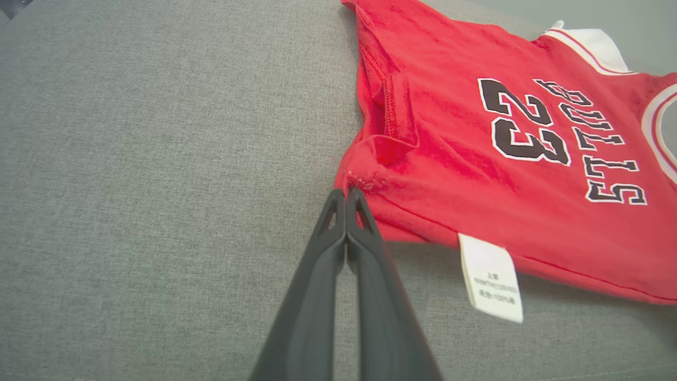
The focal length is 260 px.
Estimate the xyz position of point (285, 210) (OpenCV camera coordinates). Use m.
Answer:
(-0.035, 0.019, 0.174)

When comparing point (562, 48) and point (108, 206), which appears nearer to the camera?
point (108, 206)

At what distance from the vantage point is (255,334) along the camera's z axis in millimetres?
148

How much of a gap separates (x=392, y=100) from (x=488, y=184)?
0.102 m

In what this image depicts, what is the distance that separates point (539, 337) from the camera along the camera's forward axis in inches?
6.97

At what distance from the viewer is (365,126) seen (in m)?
0.200

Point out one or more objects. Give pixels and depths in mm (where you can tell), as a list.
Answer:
- label [492, 278]
- jersey [449, 159]: 204 mm

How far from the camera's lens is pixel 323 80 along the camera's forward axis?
0.738 ft

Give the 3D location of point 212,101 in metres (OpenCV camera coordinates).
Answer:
(-0.097, -0.061, 0.197)

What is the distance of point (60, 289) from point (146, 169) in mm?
82

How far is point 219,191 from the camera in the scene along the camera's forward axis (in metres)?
0.171

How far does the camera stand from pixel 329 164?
0.191 metres

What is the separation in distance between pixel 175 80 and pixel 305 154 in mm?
121

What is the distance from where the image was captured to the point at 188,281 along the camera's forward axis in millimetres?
149

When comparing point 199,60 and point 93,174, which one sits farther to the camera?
point 199,60

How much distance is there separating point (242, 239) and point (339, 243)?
0.106m

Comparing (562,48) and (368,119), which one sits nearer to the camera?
(368,119)

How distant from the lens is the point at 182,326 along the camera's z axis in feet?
0.463
